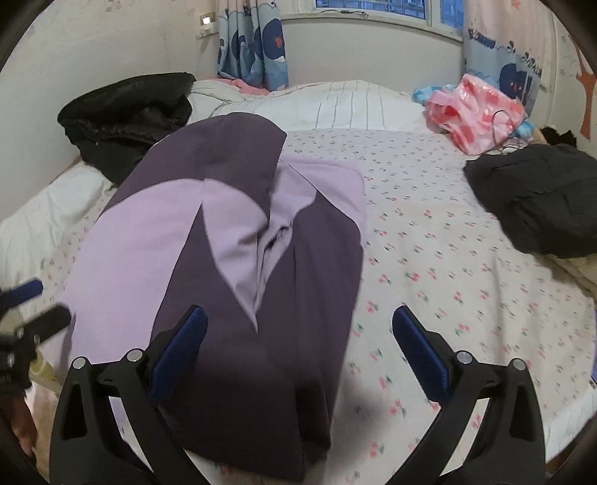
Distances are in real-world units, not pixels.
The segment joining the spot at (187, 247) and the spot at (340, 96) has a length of 834 mm.
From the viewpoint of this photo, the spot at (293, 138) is 592 mm away.
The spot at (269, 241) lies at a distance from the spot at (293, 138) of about 506 mm.
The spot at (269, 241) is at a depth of 177 mm.
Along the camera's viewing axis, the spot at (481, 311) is 198 mm out.
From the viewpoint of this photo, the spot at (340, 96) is 716 mm away.
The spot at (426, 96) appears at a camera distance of 643 mm.
